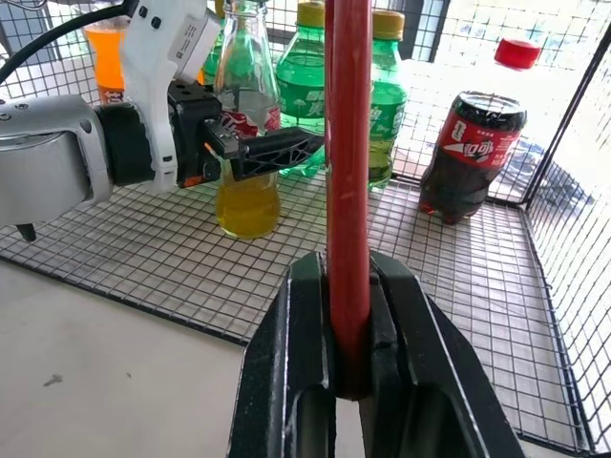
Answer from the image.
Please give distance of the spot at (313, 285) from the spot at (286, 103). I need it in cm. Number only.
29.4

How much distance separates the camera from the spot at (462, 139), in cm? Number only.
30.6

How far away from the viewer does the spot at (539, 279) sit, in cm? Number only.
29.0

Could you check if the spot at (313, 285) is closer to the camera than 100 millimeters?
Yes

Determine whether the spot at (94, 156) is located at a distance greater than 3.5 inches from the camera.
Yes

